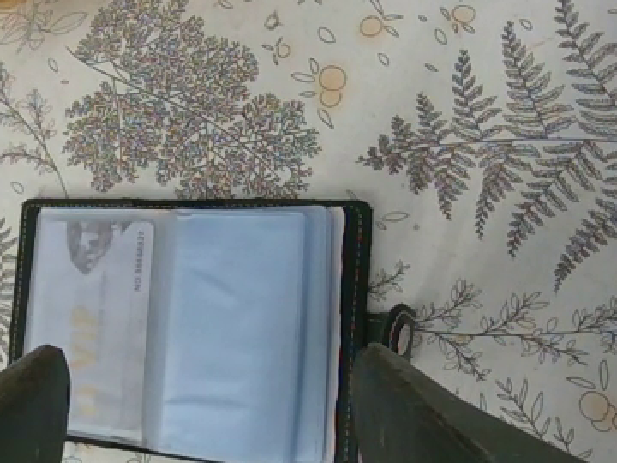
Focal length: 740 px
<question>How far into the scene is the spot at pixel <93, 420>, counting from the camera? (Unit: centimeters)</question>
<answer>It's roughly 30 centimeters from the lens.</answer>
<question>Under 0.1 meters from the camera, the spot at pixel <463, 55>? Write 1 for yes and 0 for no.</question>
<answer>0</answer>
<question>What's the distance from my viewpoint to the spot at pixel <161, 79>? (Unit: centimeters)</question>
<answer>The camera is 32 centimeters from the spot at pixel <161, 79>.</answer>
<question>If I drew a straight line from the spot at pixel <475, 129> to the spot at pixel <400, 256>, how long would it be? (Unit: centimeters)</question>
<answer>My estimate is 5 centimeters.</answer>
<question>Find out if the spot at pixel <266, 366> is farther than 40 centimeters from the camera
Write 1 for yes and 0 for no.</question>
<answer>0</answer>
